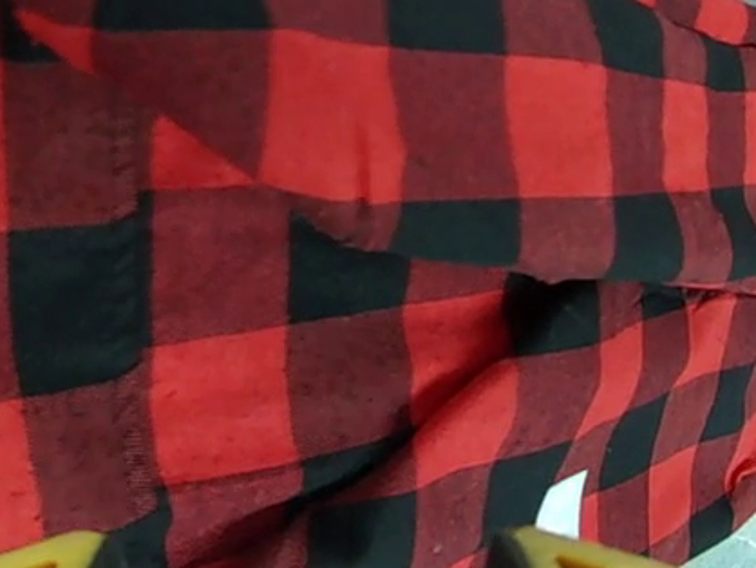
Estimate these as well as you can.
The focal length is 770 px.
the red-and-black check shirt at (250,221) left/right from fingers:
left by 17 mm
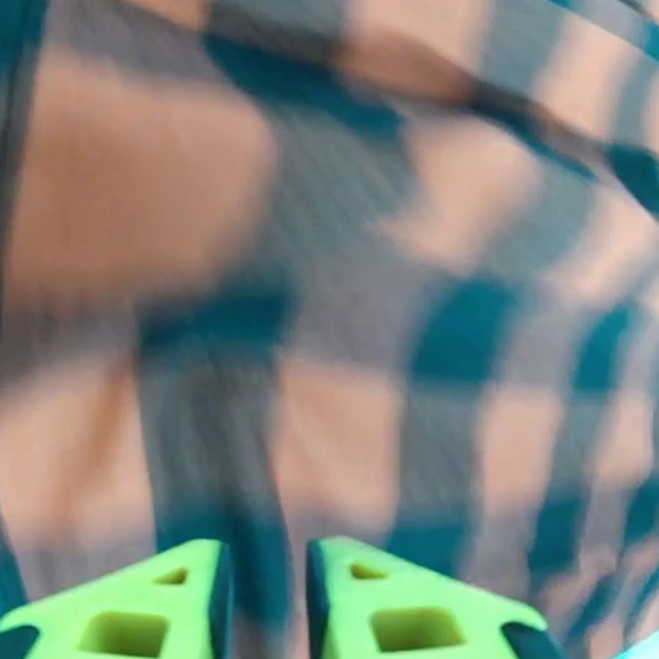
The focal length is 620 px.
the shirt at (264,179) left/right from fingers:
left by 3 mm
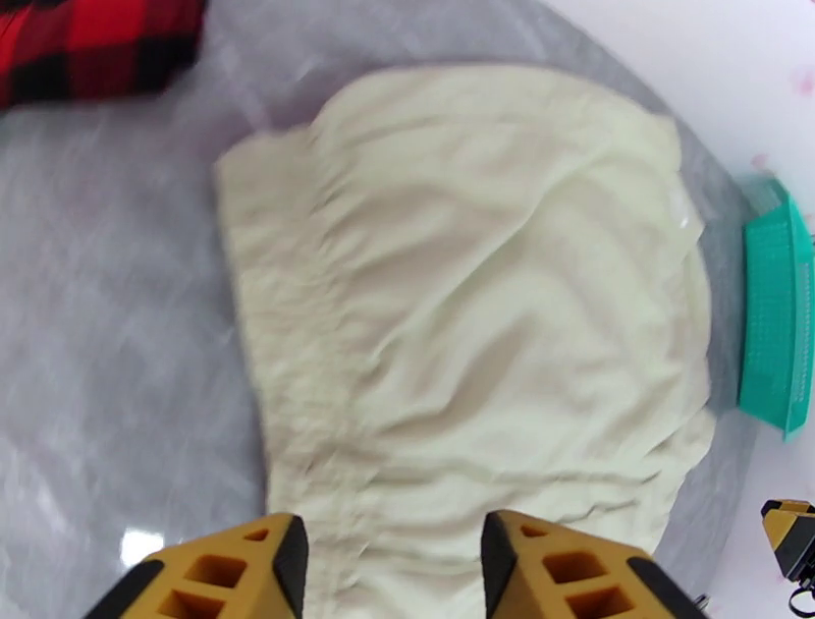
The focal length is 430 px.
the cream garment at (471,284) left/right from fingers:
right by 44 mm
